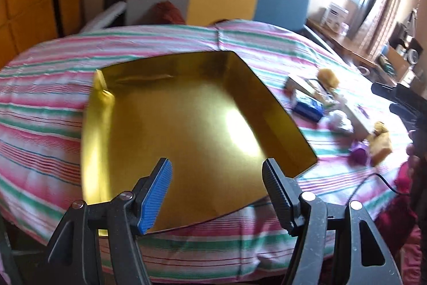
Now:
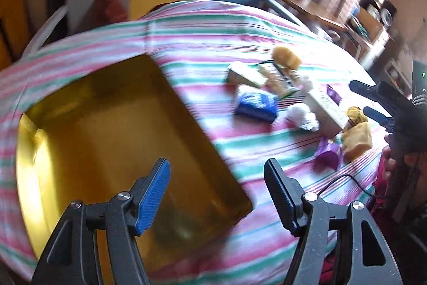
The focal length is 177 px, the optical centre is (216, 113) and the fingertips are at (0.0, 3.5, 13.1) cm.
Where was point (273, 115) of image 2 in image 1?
[319, 116]
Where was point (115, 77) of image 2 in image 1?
[192, 64]
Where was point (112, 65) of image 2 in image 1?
[191, 53]
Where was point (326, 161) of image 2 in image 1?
[356, 159]
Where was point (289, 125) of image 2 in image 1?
[330, 126]
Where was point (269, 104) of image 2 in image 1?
[318, 107]
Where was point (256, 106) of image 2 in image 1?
[309, 106]
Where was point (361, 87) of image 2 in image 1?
[383, 89]
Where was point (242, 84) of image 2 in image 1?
[297, 90]
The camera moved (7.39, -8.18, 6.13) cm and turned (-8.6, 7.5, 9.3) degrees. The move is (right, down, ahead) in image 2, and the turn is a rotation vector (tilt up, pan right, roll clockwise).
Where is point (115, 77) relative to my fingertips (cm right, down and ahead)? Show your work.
Match in image 1: (192, 64)
Lens distortion: too large to triangulate
Depth ≈ 26.4 cm
Right of the camera ≈ -17.5 cm
Down from the camera ≈ -6.2 cm
From the fingertips = (right, down, depth) - fingertips = (-17.5, -6.2, 26.4) - (0.0, 3.5, 13.1) = (-17.5, -9.7, 13.3) cm
Between the fingers? no
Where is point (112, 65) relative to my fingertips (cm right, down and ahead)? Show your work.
Match in image 1: (191, 53)
Lens distortion: too large to triangulate
Depth ≈ 24.7 cm
Right of the camera ≈ -17.1 cm
Down from the camera ≈ -7.9 cm
From the fingertips = (right, down, depth) - fingertips = (-17.1, -7.9, 24.7) - (0.0, 3.5, 13.1) = (-17.1, -11.4, 11.6) cm
Between the fingers? no
